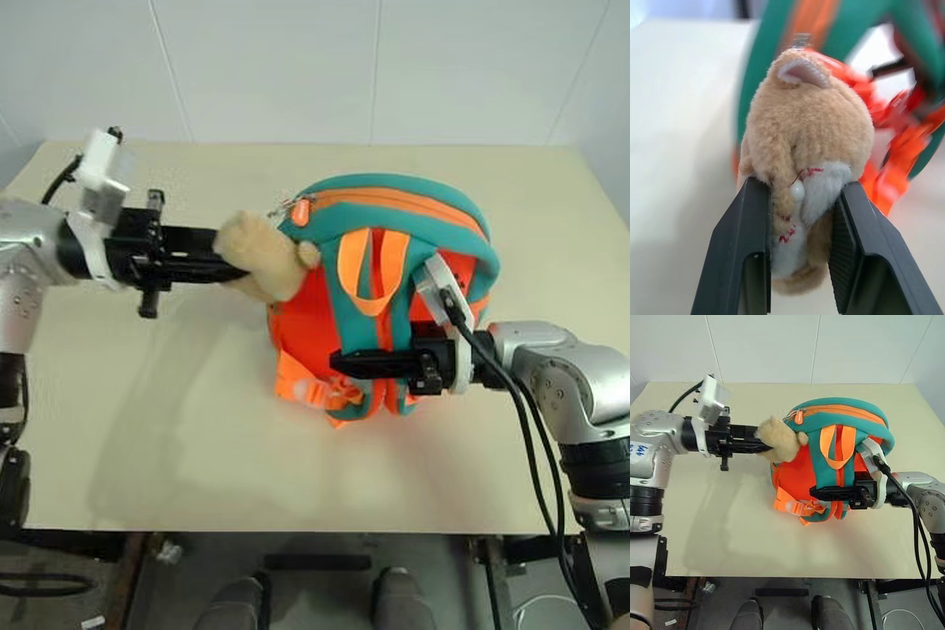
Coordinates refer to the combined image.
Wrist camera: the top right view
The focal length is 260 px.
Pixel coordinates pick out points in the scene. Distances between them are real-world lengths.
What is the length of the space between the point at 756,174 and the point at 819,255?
1.24 inches

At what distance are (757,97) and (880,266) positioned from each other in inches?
2.35

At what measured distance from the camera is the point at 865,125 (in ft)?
0.269

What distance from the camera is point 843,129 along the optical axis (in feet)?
0.251

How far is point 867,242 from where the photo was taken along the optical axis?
6.2cm

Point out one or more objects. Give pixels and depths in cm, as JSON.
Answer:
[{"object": "plush toy", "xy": [807, 138], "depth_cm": 7.4}]

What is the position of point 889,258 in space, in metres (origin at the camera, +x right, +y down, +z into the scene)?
(0.024, 0.023, 0.060)

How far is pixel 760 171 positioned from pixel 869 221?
3.2 cm

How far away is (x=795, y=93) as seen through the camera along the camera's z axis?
81mm

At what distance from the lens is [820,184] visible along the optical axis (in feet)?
0.238

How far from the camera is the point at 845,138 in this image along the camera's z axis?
0.076m

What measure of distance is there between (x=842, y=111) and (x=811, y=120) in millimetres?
10

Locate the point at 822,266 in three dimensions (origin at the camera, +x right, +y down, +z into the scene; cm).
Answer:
(1.1, 3.4, 8.1)

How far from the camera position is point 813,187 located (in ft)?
0.239

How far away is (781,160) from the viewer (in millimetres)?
73
